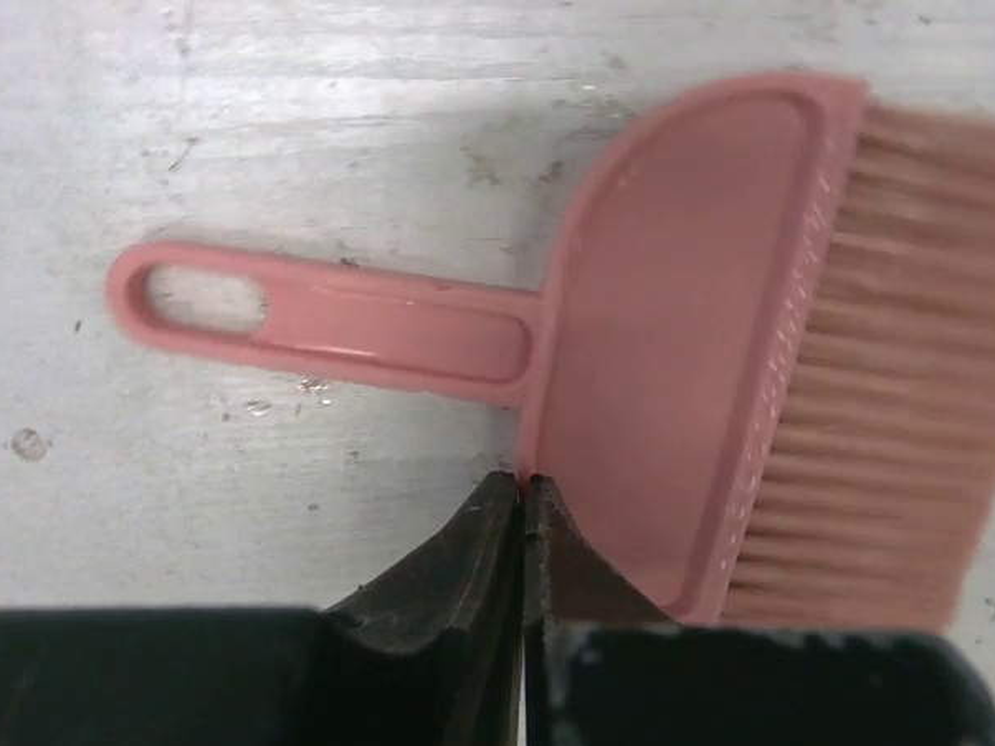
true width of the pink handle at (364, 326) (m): 0.023
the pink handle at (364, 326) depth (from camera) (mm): 143
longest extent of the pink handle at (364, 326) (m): 0.083
